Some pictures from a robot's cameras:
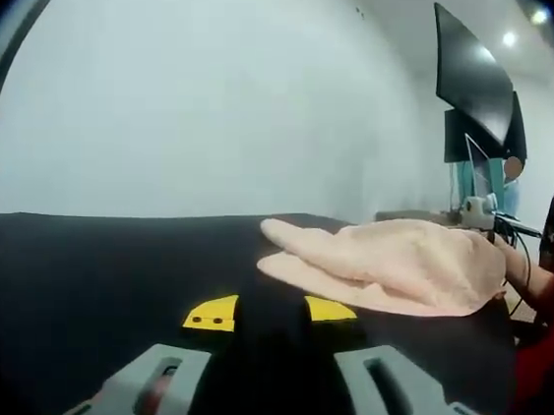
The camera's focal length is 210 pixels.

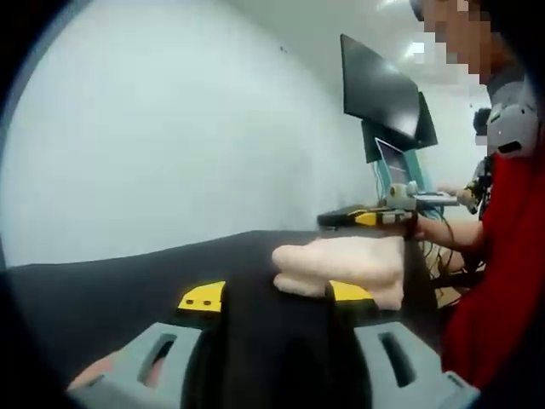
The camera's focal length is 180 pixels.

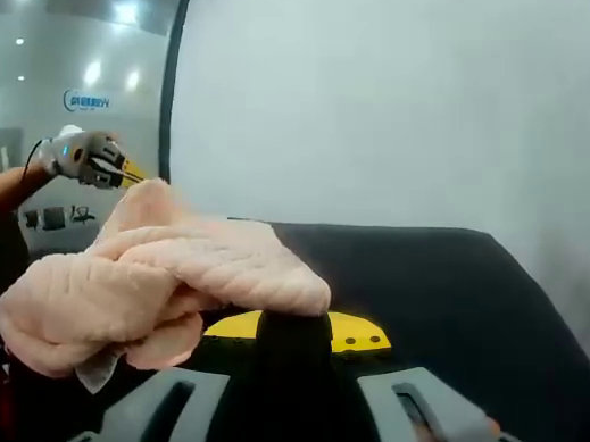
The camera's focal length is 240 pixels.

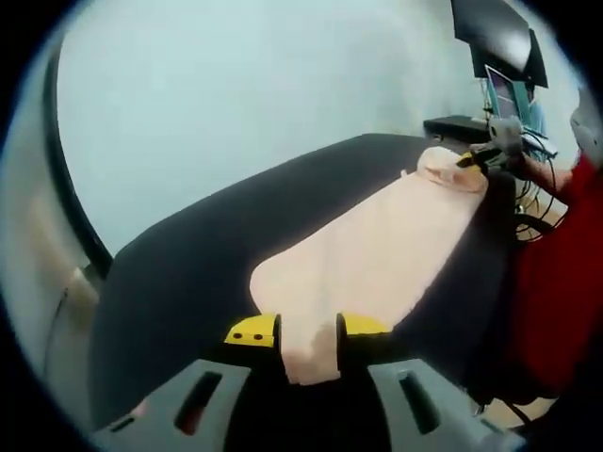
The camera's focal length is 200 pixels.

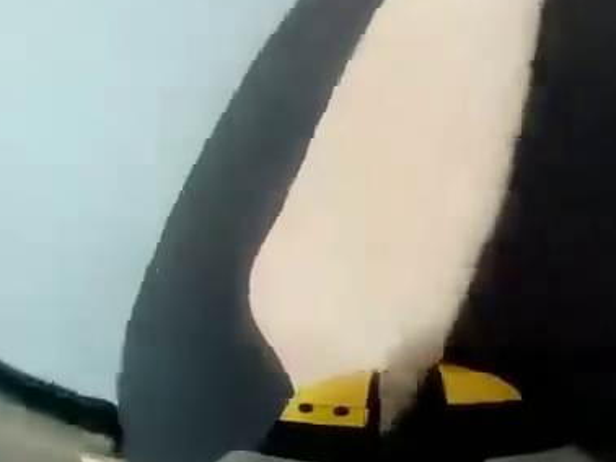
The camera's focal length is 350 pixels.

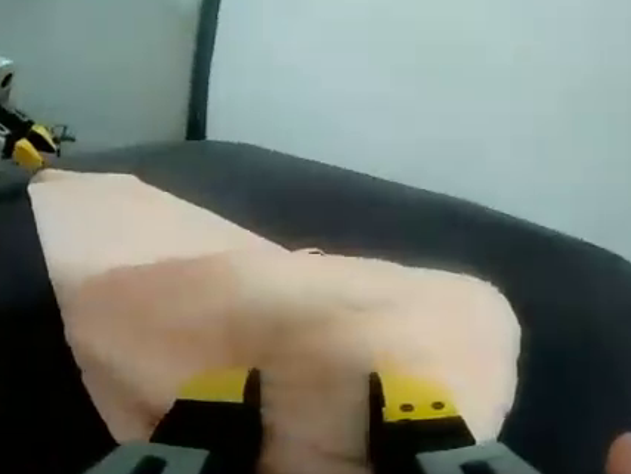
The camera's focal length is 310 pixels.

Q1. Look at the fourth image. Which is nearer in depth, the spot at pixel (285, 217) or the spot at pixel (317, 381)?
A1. the spot at pixel (317, 381)

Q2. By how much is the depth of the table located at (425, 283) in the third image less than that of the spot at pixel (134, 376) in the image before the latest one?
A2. 245 mm

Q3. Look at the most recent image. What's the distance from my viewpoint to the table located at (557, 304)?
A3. 214 mm

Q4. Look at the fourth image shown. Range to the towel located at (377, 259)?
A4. 210 mm

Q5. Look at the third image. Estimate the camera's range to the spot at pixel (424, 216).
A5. 530 mm

